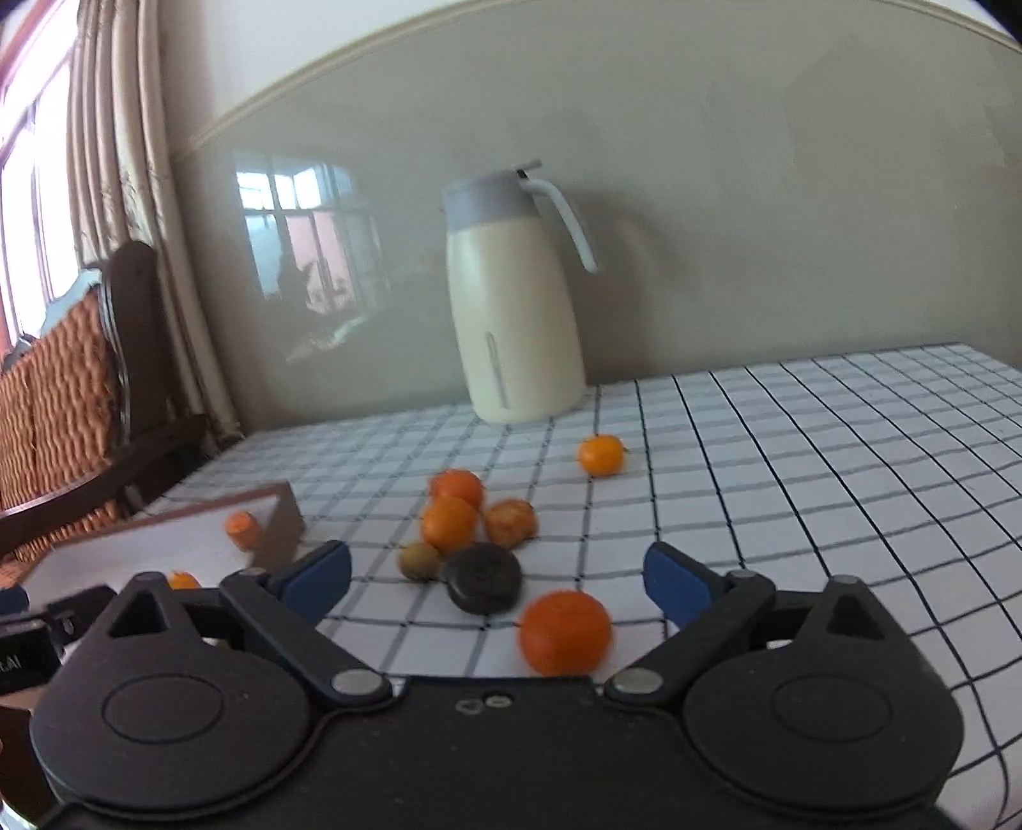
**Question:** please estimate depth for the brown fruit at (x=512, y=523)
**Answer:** Approximately 30.0 cm.

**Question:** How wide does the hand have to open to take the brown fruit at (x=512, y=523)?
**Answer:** Approximately 3.4 cm.

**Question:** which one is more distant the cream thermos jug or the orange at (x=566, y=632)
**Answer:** The cream thermos jug.

